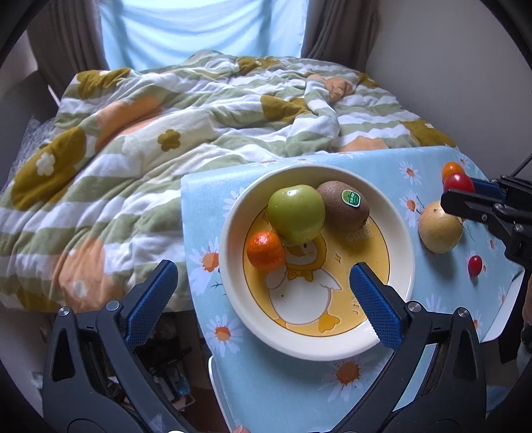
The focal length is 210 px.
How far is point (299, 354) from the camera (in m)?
0.124
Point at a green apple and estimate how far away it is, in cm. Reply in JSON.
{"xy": [296, 209], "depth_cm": 17.3}
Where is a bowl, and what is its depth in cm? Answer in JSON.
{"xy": [307, 316], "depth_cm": 16.6}
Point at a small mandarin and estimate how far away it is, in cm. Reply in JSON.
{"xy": [265, 250], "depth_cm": 16.6}
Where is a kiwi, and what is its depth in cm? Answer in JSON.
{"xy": [344, 217], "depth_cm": 19.3}
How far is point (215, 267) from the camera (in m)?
0.193
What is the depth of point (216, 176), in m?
0.259
